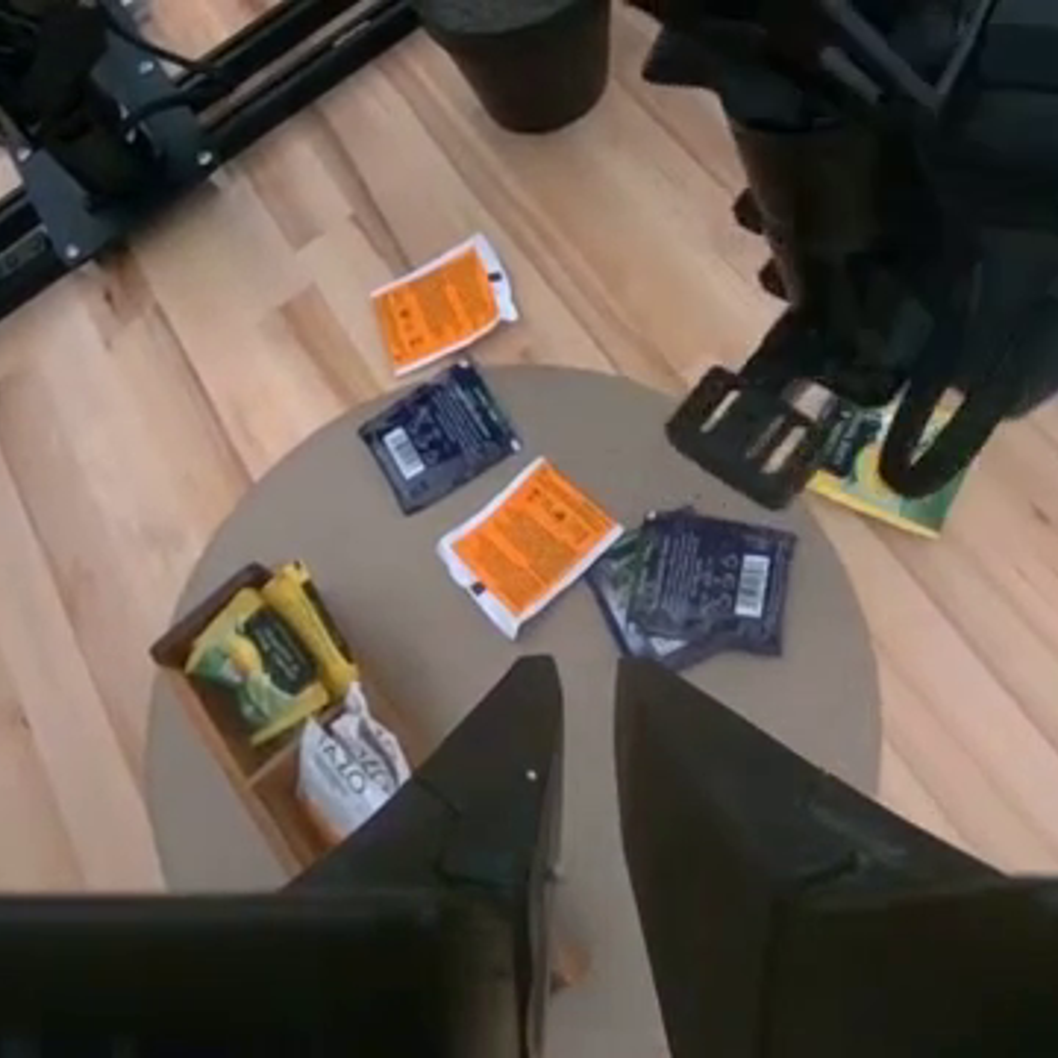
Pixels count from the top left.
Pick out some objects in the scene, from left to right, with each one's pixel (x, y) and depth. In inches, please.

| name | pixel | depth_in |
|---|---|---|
| yellow tea packet | [248, 650] | 18.1 |
| yellow tea packet | [292, 592] | 17.4 |
| round gray mat | [418, 639] | 19.8 |
| dark blue tea packet | [439, 436] | 21.0 |
| orange tea packet | [454, 301] | 22.1 |
| black cup | [536, 66] | 20.7 |
| orange tea packet | [539, 533] | 19.7 |
| dark blue tea packet | [612, 583] | 19.0 |
| dark blue tea packet | [700, 577] | 18.4 |

